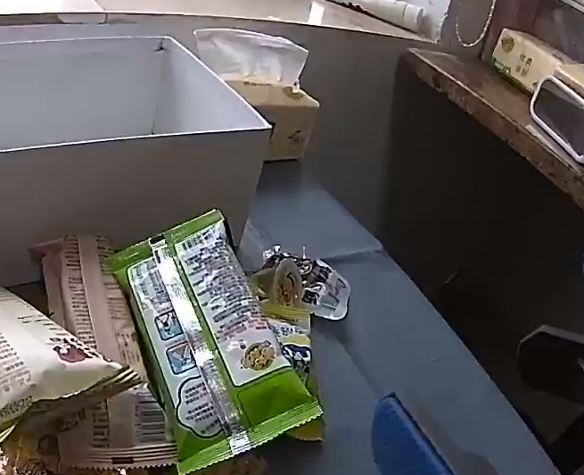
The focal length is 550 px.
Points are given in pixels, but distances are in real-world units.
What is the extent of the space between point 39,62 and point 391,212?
2.496ft

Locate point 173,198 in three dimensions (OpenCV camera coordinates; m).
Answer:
(-0.090, -0.030, 0.410)

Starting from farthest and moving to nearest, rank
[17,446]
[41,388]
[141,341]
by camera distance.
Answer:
1. [141,341]
2. [17,446]
3. [41,388]

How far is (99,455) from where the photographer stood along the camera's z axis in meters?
0.26

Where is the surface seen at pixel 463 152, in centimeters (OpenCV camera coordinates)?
(36.3, -17.2, 109.6)

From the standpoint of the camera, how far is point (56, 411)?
0.23m

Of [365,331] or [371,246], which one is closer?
[365,331]

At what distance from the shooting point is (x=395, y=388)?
0.41 m

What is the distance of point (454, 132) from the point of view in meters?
1.03

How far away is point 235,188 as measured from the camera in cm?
44.2

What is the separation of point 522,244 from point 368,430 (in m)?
1.18

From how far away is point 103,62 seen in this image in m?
0.52

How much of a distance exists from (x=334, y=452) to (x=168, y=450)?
0.412 ft

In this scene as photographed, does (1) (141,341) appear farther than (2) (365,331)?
No

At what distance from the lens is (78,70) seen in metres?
0.50

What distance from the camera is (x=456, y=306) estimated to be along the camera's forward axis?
1.54m

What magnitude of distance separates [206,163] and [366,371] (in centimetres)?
20.3

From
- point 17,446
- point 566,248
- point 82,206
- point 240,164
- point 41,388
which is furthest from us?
point 566,248

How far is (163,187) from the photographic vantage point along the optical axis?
1.302 ft

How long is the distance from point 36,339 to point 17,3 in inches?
17.74

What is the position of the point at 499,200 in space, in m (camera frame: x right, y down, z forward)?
(0.536, -0.091, 1.327)

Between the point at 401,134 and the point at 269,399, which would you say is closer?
the point at 269,399

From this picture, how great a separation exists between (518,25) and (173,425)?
0.89m
